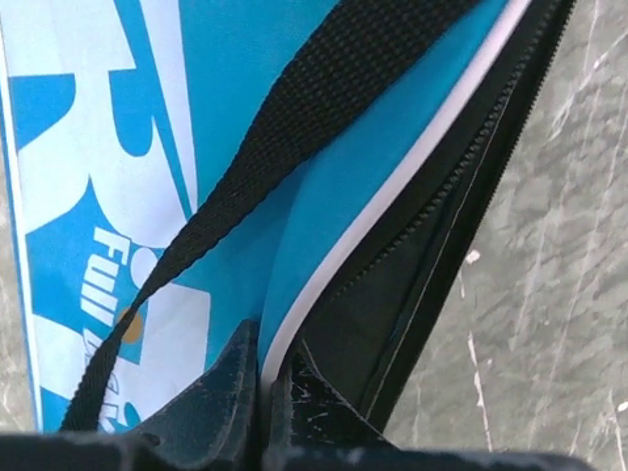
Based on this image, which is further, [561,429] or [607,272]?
[561,429]

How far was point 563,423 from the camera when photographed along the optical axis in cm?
32.2

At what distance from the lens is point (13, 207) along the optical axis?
233 mm

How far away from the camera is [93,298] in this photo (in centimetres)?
24.2

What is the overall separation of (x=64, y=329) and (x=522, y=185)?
224 mm

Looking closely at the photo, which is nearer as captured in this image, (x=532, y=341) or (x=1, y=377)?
(x=1, y=377)

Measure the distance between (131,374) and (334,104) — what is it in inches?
6.75

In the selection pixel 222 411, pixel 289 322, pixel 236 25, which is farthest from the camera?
pixel 236 25

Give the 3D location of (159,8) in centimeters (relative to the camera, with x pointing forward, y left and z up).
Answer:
(21.9, 6.0, 8.7)

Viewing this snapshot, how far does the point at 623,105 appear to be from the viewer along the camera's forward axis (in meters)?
0.279

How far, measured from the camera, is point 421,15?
0.105 meters

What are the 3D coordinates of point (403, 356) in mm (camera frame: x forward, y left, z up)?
(280, -44, -60)

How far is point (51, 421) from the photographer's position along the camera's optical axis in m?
0.256

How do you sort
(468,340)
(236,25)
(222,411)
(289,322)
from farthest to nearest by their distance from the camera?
(468,340), (236,25), (289,322), (222,411)

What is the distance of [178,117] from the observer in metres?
0.230

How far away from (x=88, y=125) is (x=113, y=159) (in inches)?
0.64

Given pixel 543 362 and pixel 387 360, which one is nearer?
pixel 387 360

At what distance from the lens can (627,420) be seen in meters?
0.332

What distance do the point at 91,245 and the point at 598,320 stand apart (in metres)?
0.263

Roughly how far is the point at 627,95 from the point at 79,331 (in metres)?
0.279

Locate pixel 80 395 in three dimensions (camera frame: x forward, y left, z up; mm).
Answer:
(245, 104, -71)

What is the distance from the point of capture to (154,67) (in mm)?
225

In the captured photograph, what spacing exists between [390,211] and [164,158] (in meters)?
0.148
